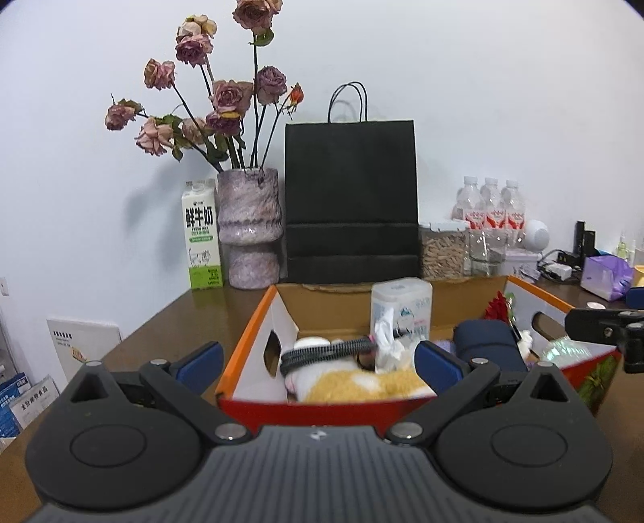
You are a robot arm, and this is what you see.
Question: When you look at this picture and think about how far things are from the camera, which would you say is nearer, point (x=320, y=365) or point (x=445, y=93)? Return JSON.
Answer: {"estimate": "point (x=320, y=365)"}

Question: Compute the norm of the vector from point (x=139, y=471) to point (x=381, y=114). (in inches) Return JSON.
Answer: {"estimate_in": 28.6}

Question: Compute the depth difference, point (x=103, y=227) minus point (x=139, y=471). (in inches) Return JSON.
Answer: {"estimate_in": 26.5}

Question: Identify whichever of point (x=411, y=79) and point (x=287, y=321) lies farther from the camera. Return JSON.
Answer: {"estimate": "point (x=411, y=79)"}

